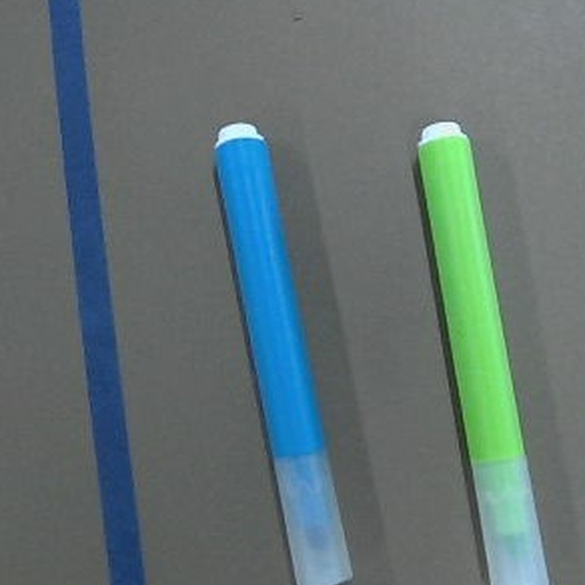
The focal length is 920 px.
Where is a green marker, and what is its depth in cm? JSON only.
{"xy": [477, 339], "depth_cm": 25.9}
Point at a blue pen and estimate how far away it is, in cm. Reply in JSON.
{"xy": [277, 335], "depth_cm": 26.1}
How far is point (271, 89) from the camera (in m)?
0.291
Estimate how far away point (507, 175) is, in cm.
28.1
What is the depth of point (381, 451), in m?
0.266
